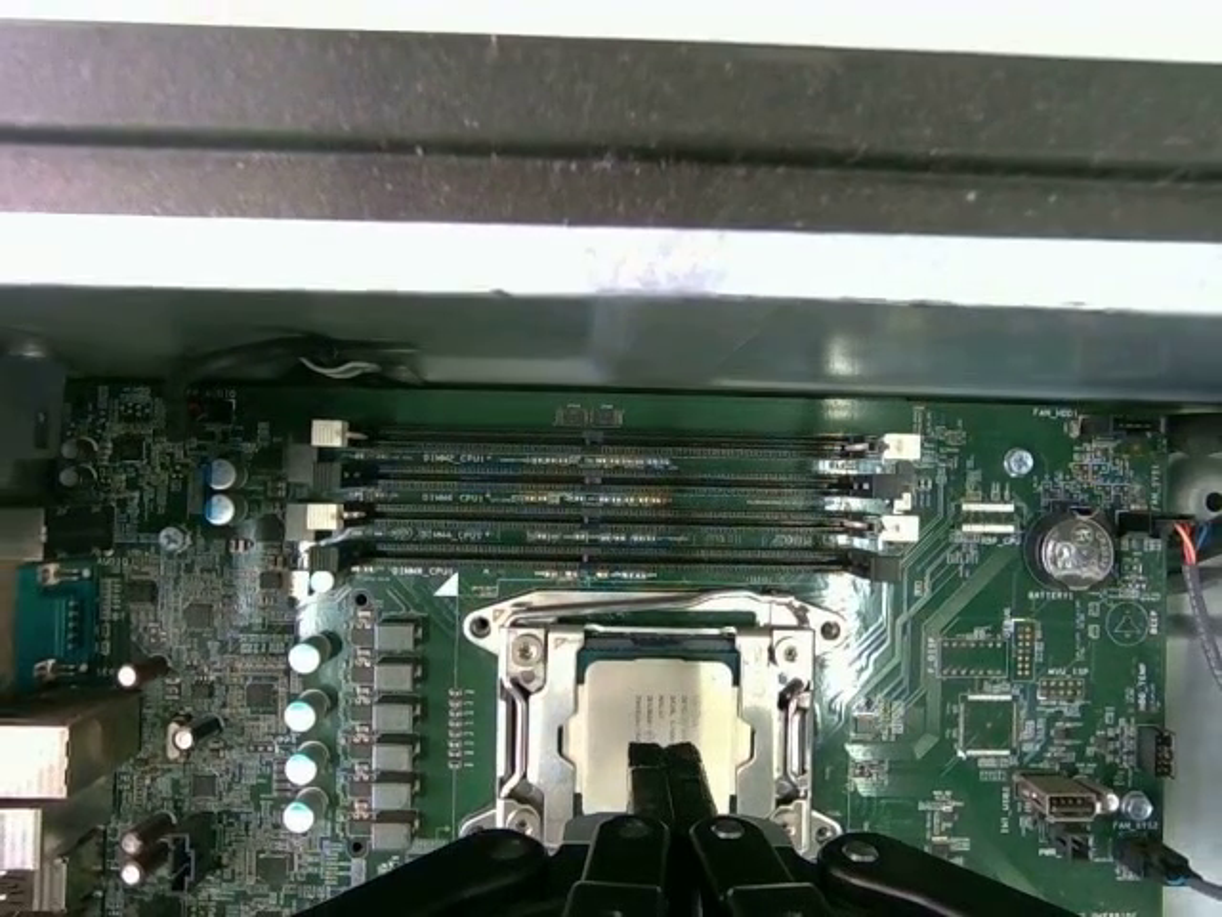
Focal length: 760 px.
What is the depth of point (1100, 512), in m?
0.21
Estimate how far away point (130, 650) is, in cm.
19.9
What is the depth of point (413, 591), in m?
0.20
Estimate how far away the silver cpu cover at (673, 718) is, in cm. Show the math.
Actual size ~ 8.2 cm
Edge pixels: (499, 714), (812, 722)
Apparent size = sqrt((812 - 499)**2 + (722 - 714)**2) = 313 px
Depth = focal length * actual size / apparent size = 760 * 8.2 / 313 = 19.9 cm
